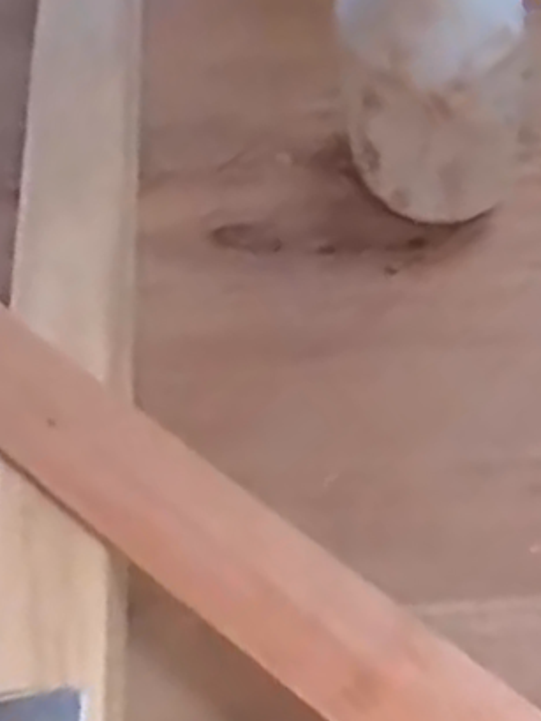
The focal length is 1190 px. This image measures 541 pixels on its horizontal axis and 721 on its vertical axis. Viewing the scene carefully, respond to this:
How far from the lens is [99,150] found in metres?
0.528

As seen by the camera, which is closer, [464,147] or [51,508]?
[51,508]

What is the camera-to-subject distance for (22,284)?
50.0 cm

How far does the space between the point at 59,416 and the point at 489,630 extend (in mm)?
178

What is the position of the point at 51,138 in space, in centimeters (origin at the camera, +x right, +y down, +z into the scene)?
(-9.9, -10.1, 53.9)

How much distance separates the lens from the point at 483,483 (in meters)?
0.476

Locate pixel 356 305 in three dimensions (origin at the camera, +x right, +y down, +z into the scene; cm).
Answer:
(3.8, -2.4, 52.3)

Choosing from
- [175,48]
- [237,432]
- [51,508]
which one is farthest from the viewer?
[175,48]

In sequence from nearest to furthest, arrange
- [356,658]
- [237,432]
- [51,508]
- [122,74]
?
[356,658] < [51,508] < [237,432] < [122,74]

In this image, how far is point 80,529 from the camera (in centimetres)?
43.5

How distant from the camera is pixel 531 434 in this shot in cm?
48.2

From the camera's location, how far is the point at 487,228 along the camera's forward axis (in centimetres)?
53.8

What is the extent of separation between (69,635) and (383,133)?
252mm

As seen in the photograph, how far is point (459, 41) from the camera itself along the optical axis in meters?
0.440

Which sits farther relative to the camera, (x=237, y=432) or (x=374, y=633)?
(x=237, y=432)

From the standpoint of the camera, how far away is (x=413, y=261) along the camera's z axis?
0.532m

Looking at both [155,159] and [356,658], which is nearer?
[356,658]

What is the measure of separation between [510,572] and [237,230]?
200 mm

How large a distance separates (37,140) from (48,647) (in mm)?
237

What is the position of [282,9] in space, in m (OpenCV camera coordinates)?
(0.006, -0.185, 0.619)

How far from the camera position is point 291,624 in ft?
1.318

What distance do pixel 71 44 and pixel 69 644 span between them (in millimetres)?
290

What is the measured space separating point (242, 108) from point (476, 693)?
12.55 inches
